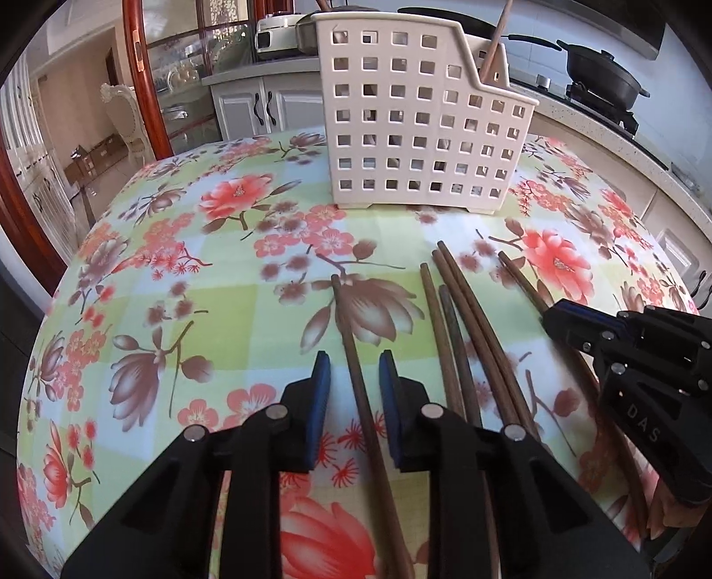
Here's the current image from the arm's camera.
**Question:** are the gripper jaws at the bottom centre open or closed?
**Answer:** They're open, with a gap between the two fingertips.

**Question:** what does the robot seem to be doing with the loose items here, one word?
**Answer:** Sorting

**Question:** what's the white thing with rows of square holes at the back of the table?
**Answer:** It's a plastic basket, probably a utensil holder.

**Question:** From the camera, how far is the basket at (423, 120), in cm? No need to be exact.
**Answer:** 15 centimetres

